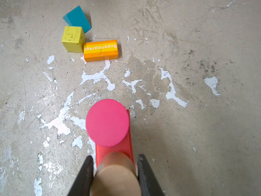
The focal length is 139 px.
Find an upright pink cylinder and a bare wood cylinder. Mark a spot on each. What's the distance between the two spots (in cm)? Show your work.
Upright pink cylinder: at (107, 122), depth ≈ 9.3 cm
Bare wood cylinder: at (115, 184), depth ≈ 7.3 cm
Offset across the image ≈ 2.6 cm
Depth offset = 9.3 - 7.3 = 2.0 cm
Straight-line distance = √(offset across the image² + depth offset²) = √(2.6² + 2.0²) = 3.3 cm
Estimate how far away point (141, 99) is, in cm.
21.9
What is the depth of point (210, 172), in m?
0.185
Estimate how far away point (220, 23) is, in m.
0.259
